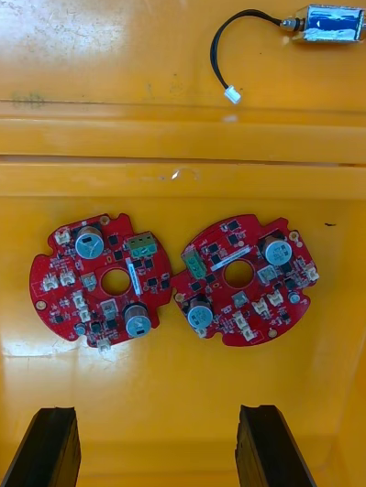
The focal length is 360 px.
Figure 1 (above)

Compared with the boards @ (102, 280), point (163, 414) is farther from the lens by 0.054 metres.
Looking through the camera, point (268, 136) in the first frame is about 0.152 metres away.
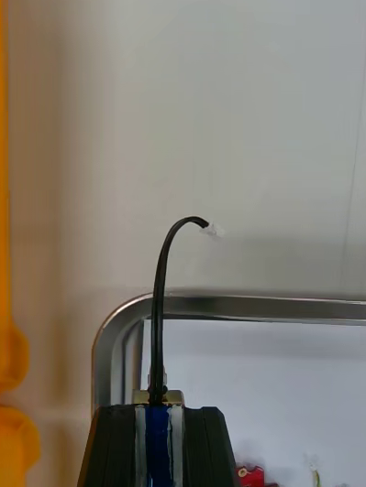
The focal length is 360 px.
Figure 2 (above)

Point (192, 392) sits 0.231 metres from the camera.
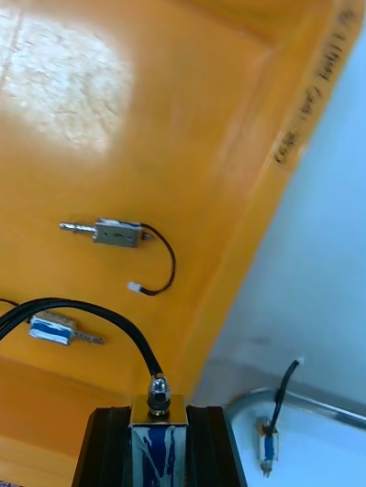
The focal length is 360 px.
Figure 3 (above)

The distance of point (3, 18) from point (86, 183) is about 0.109 metres.
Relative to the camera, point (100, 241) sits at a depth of 0.229 metres.
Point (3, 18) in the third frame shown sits 0.210 metres from the camera.
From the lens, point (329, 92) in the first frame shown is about 0.210 metres away.
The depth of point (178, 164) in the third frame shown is 0.240 metres.
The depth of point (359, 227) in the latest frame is 0.265 metres.
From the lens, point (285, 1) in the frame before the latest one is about 0.207 metres away.
